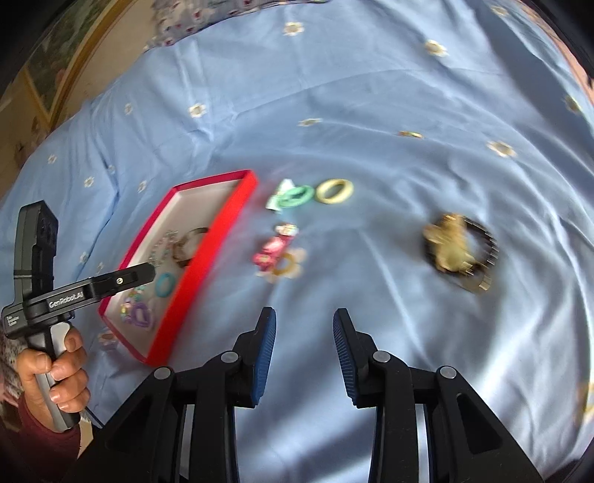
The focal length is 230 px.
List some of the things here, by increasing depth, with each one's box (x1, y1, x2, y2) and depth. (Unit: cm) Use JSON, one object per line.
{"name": "yellow hair tie", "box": [272, 252, 297, 276], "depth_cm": 21.8}
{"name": "pink hair clip", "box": [252, 223, 298, 272], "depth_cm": 22.6}
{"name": "yellow hair tie", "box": [316, 179, 354, 204], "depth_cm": 23.6}
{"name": "blue hair tie", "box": [155, 272, 176, 298], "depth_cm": 27.9}
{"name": "brown bracelet", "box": [172, 227, 209, 268], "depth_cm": 29.2}
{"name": "clear beaded bracelet", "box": [147, 230, 178, 268], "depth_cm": 33.1}
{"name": "red box", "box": [98, 170, 258, 366], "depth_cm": 34.1}

